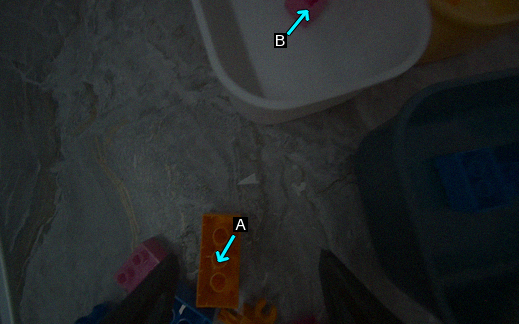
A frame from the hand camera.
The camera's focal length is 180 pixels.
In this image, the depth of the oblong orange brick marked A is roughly 5.8 inches.
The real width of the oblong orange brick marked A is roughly 1.2 inches.
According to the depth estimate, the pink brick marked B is 7.1 inches from the camera.
